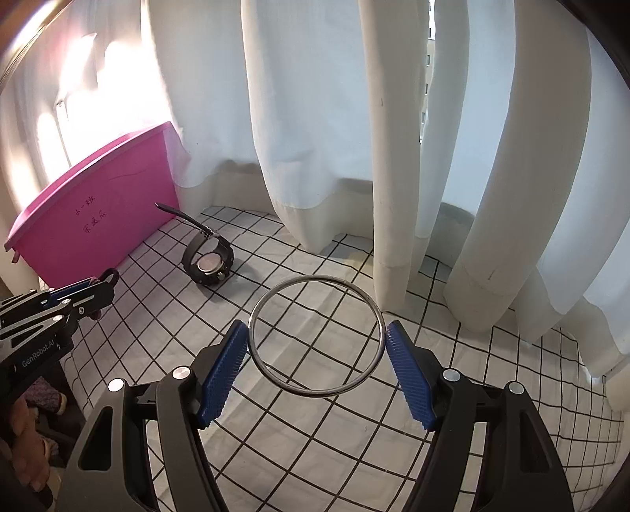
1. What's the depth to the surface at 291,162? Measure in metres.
0.248 meters
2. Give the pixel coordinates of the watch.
208,261
